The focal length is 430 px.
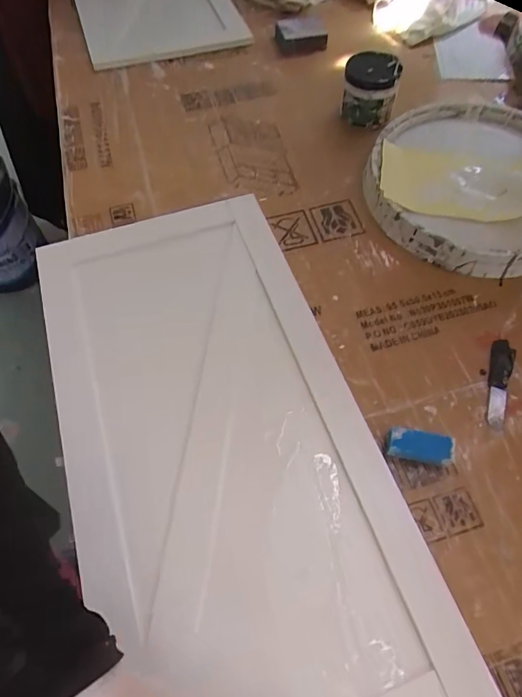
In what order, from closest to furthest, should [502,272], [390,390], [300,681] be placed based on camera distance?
[300,681] < [390,390] < [502,272]

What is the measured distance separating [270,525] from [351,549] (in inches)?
3.00

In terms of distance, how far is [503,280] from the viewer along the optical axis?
537mm

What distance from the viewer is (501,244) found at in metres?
0.523

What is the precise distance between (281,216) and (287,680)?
1.662ft

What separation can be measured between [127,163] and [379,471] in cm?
56.7

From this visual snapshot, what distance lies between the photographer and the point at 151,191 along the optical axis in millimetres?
623

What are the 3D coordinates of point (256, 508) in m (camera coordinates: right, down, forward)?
(-0.005, 0.154, 0.419)

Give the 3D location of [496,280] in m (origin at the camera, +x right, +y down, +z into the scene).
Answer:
(0.291, -0.085, 0.537)

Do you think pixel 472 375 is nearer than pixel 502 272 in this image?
Yes

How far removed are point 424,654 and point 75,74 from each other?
990mm

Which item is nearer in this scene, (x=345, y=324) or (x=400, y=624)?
(x=400, y=624)

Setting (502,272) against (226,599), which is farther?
(502,272)

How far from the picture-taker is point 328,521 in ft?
1.333

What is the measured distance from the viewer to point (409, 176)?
582 mm

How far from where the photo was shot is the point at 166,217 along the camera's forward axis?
1.891 feet

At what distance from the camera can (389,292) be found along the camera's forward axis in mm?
532

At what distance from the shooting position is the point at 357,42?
29.93 inches

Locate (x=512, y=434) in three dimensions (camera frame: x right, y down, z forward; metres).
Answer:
(0.263, 0.090, 0.453)

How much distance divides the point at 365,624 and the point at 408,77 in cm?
81.3

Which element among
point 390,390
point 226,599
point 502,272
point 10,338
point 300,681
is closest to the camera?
point 300,681

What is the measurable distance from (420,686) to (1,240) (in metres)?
1.438

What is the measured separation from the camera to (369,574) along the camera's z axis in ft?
1.253
